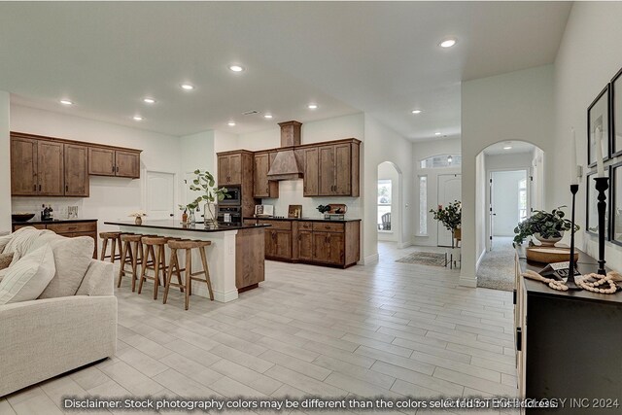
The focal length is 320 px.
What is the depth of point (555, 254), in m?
2.070
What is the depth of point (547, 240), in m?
2.438
